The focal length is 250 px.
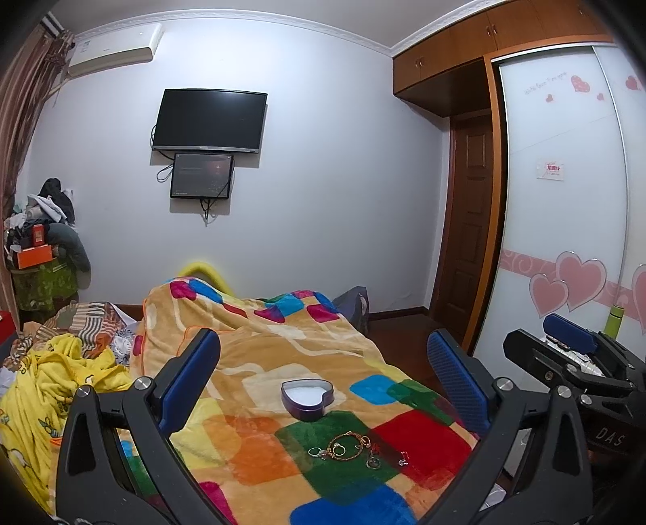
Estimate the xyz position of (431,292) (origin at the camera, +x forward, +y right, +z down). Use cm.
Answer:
(232.0, 108.4, 31.8)

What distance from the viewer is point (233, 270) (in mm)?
1632

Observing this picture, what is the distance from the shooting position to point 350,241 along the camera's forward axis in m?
1.922

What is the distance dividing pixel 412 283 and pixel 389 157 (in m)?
1.186

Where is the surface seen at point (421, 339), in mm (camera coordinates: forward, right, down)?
(1901, 818, 659)

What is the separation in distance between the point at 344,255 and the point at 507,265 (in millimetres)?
1200

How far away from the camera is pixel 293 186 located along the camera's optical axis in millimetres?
1661

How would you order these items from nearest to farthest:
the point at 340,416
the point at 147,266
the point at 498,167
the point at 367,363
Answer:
the point at 340,416 < the point at 367,363 < the point at 498,167 < the point at 147,266

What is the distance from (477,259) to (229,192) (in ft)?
6.409

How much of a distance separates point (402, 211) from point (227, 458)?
2.106 m

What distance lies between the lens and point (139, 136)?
45.75 inches

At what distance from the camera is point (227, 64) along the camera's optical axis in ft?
4.124

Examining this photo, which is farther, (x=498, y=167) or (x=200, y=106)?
(x=200, y=106)

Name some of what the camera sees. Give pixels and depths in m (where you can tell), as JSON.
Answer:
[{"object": "plush blanket", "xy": [416, 435], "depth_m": 0.323}, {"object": "bracelet", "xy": [347, 444]}]

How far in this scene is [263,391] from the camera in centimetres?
43.9

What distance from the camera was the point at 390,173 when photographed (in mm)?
1922

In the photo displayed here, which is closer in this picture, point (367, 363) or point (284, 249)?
point (367, 363)

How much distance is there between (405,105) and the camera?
6.025 ft
